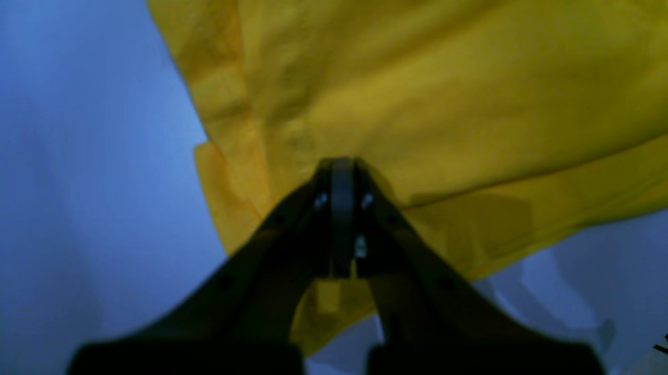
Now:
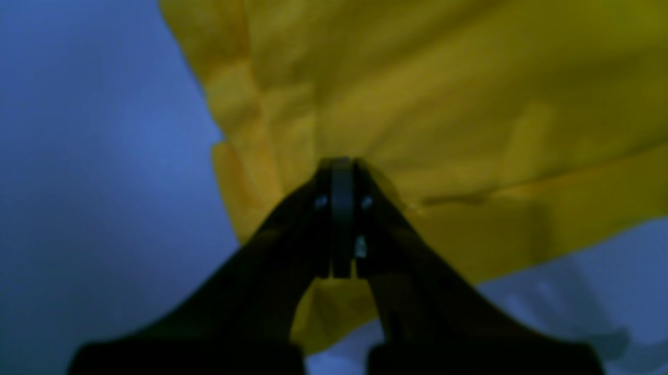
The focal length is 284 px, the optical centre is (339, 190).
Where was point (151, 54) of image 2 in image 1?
out of view
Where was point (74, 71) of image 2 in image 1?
out of view
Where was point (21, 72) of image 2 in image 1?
out of view
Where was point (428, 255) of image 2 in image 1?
on the gripper
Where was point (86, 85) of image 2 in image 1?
out of view
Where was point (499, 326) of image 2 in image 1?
on the gripper
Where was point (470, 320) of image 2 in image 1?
on the gripper
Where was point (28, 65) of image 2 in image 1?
out of view
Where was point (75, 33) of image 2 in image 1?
out of view
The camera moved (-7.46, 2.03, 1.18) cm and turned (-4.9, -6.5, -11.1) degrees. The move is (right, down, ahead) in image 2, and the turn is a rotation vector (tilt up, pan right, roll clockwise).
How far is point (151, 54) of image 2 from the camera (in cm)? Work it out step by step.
Match in image 1: out of view, so can't triangulate
Depth ≈ 13.3 cm
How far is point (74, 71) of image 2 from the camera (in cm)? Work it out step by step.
Match in image 1: out of view, so can't triangulate
Depth ≈ 14.4 cm
